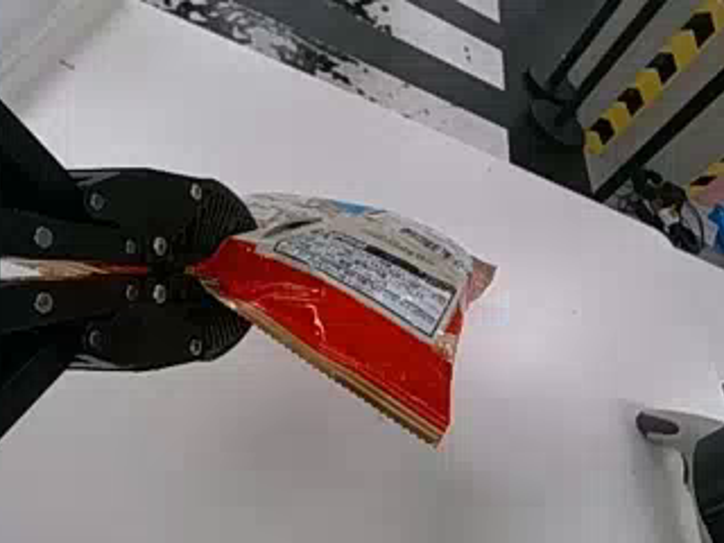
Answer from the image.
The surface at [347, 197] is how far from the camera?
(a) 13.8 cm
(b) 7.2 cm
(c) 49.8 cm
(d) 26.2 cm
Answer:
(c) 49.8 cm
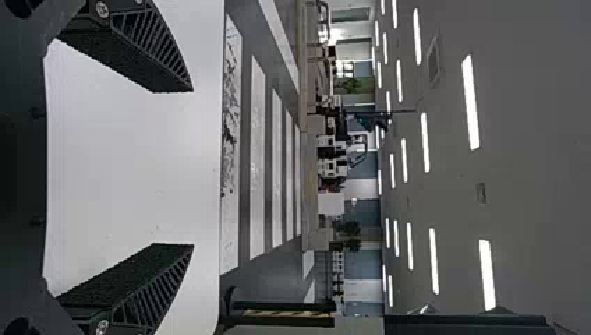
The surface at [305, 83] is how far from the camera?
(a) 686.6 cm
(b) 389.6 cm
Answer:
(a) 686.6 cm
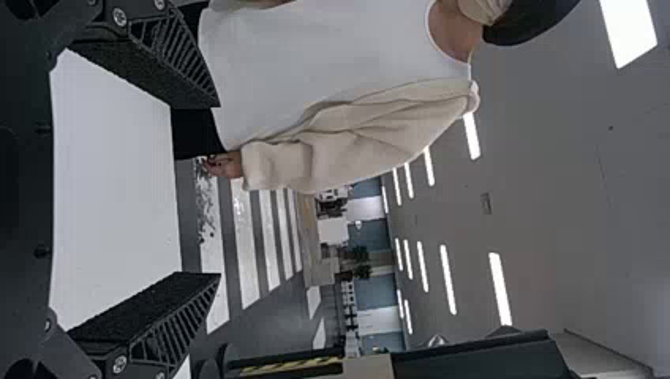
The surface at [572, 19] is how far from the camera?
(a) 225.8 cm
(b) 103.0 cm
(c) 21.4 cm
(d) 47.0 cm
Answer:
(a) 225.8 cm
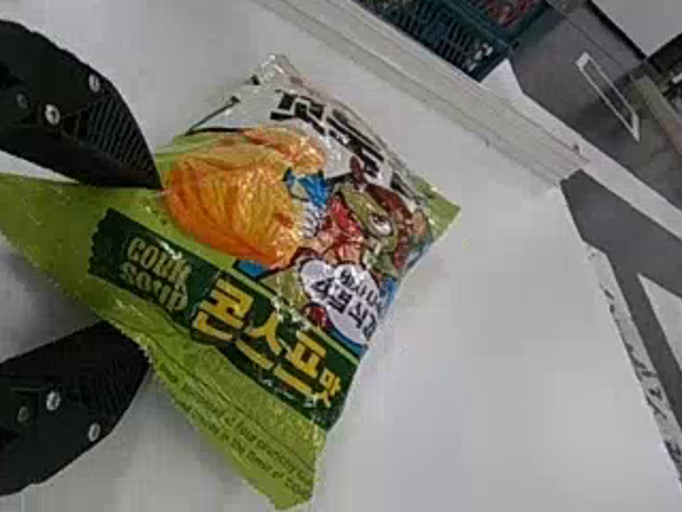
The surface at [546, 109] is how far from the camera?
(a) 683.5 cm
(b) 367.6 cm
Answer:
(b) 367.6 cm
